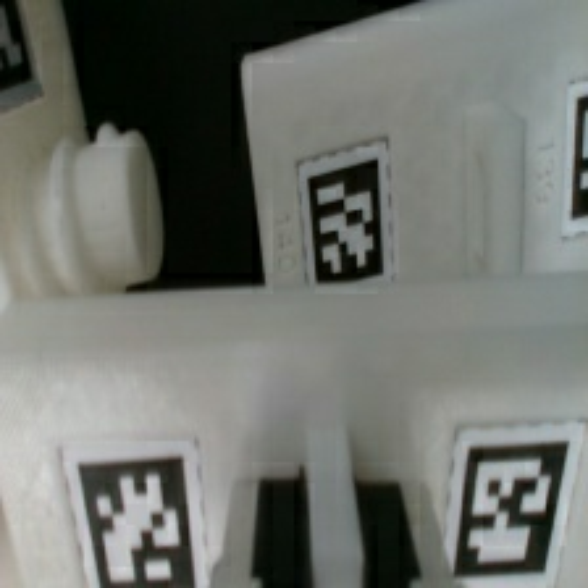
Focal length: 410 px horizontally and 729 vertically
**Question:** Give a pixel on a round white knob, and its distance along the optical axis in cm.
**Answer:** [90, 206], 9 cm

